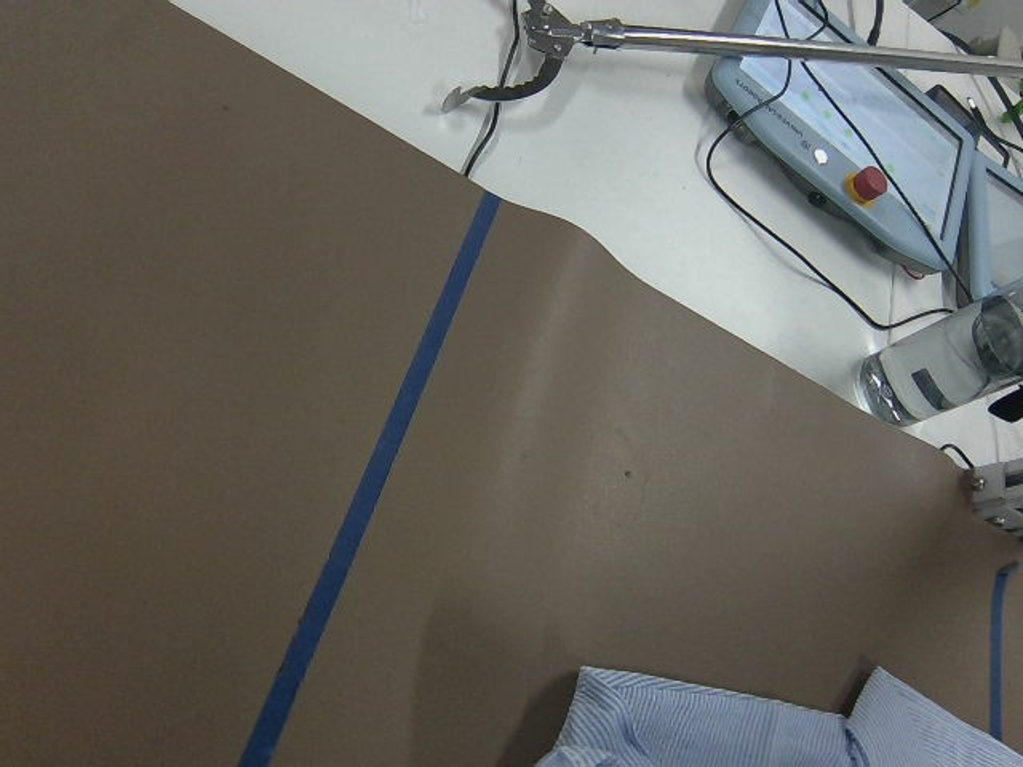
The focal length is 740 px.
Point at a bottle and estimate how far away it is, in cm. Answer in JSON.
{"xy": [943, 360], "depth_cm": 57.6}
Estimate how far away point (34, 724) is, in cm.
24.5
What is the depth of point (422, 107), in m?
0.54
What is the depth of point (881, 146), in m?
0.72
